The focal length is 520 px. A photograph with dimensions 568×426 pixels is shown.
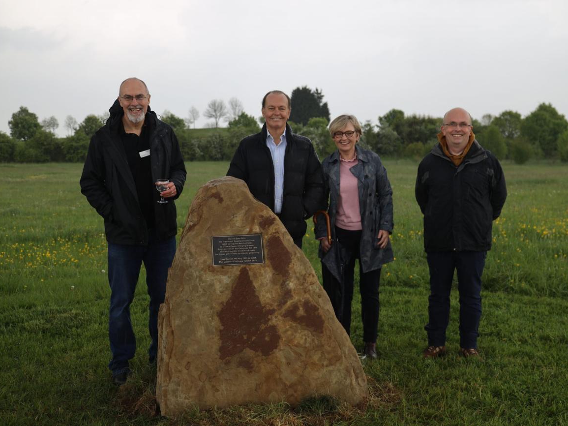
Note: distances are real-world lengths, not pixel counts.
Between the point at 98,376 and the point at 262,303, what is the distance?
227 cm

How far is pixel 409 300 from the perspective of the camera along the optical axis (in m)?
8.44

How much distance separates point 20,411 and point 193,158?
215 feet

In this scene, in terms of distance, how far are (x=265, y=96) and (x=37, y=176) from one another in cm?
3847

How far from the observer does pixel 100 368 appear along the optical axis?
5964 millimetres

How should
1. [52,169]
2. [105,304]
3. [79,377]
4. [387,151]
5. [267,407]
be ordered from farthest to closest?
[387,151], [52,169], [105,304], [79,377], [267,407]

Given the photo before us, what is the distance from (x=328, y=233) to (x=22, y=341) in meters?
4.27

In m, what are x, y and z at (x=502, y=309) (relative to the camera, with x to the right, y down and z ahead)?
(3.33, 1.46, 7.88)

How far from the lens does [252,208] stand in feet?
16.5

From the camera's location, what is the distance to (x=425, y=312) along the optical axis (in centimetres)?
787

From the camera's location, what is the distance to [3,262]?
33.8 ft

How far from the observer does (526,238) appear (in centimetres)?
1177

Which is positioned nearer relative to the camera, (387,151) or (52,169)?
(52,169)

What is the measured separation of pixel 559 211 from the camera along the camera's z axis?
16.0 metres

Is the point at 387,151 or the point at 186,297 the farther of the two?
the point at 387,151

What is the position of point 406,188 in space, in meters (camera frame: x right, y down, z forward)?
(6.25, -1.24, 26.28)

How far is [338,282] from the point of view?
6.02 meters

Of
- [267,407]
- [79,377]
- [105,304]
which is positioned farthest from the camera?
[105,304]

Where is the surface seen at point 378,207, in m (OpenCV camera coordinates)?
(1.09, -0.07, 5.96)

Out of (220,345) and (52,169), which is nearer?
(220,345)

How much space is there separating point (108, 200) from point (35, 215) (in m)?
13.3

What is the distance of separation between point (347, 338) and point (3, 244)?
386 inches

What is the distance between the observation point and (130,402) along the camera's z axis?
5.19m
